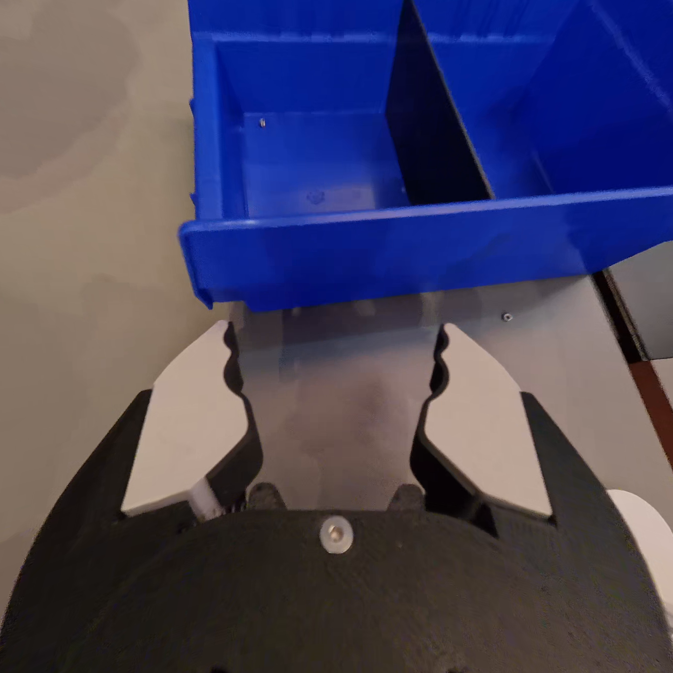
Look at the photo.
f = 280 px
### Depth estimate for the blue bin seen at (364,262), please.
13.3 cm

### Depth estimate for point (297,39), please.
20.6 cm

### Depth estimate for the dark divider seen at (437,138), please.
17.7 cm

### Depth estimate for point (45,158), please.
21.6 cm

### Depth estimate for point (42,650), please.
4.1 cm

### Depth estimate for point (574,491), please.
6.1 cm

